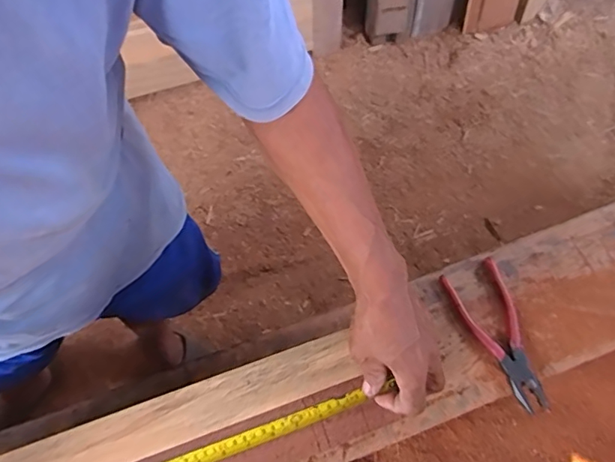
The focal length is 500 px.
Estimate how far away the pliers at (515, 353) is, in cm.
64.0
